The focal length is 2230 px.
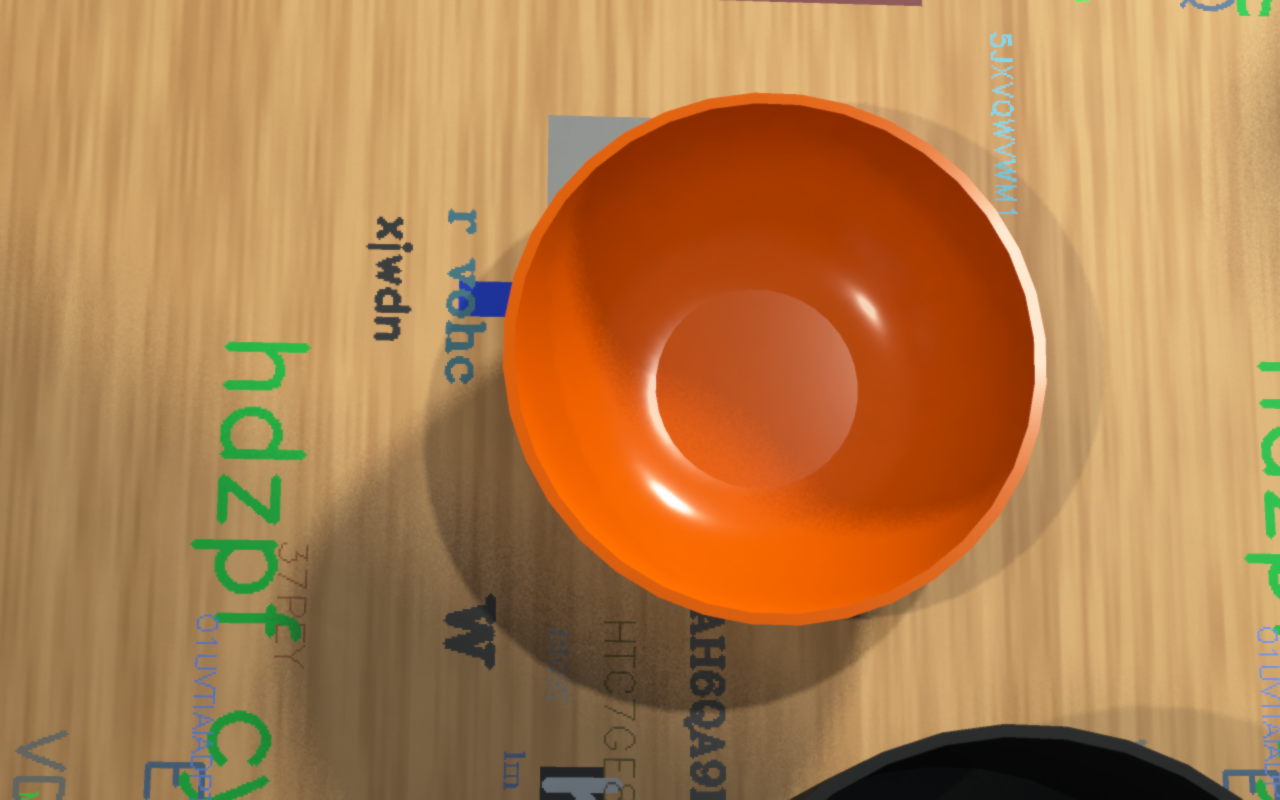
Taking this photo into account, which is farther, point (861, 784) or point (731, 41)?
point (731, 41)

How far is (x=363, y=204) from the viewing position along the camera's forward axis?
2.073 feet

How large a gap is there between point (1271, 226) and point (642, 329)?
0.614ft

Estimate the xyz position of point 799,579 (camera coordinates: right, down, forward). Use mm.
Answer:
(43, 48, 595)

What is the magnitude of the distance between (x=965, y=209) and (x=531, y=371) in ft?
0.408

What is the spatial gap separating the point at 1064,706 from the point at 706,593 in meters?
0.111

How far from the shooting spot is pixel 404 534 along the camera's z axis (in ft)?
2.011

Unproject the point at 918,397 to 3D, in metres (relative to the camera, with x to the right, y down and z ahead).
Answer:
(0.078, -0.001, 0.621)

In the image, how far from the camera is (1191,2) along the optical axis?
26.06 inches

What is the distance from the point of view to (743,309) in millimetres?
629

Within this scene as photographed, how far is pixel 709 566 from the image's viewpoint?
0.597 m

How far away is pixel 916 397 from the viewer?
2.038 feet

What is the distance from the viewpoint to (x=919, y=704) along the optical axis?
61.3 centimetres

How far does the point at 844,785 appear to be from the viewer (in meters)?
0.512

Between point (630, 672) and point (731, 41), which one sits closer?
point (630, 672)

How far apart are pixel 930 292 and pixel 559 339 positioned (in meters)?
0.104
